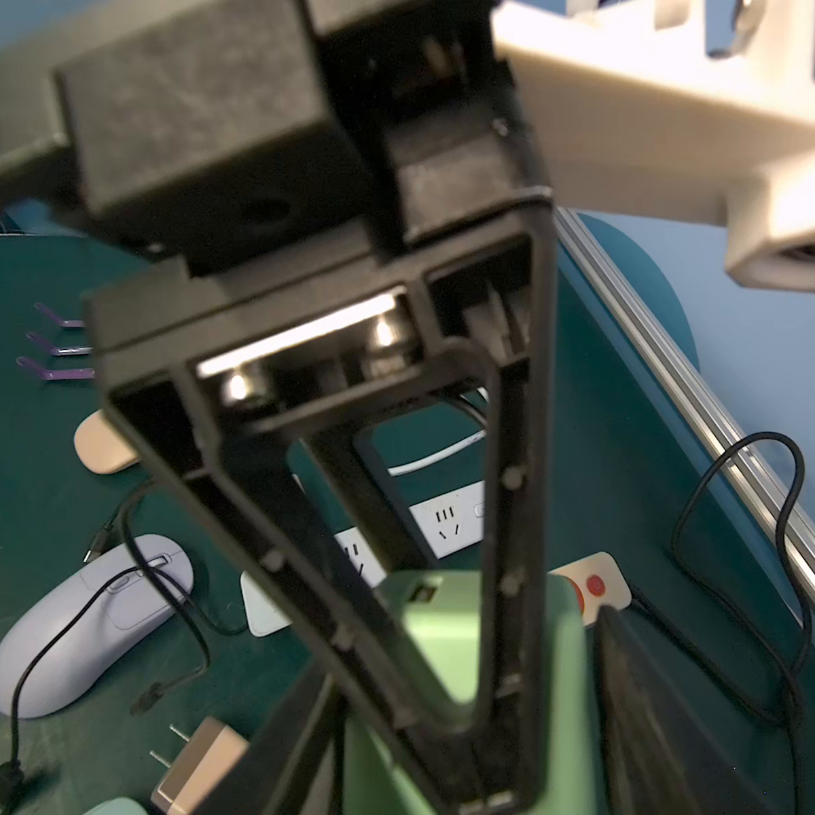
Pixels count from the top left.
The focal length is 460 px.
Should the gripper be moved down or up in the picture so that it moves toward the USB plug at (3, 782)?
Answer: Down.
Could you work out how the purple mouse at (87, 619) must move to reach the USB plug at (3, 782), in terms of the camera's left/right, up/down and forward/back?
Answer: 13 millimeters left, 63 millimeters down, 38 millimeters back.
